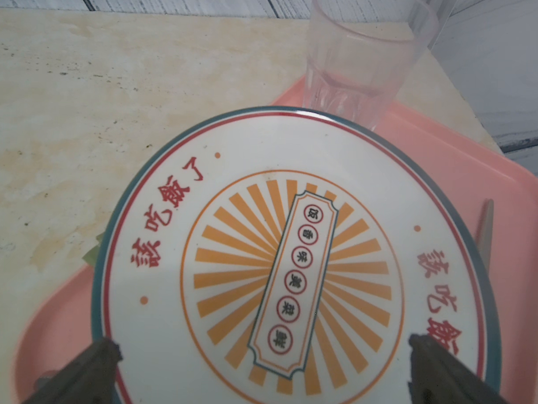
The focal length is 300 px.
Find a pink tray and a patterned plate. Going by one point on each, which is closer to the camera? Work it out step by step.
Pink tray: at (473, 174), depth ~ 24.2 cm
Patterned plate: at (287, 250), depth ~ 17.3 cm
Comparison: 17.3 < 24.2
Answer: patterned plate
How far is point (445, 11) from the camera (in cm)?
39.7
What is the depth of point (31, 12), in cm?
32.9
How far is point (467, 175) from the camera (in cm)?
24.1
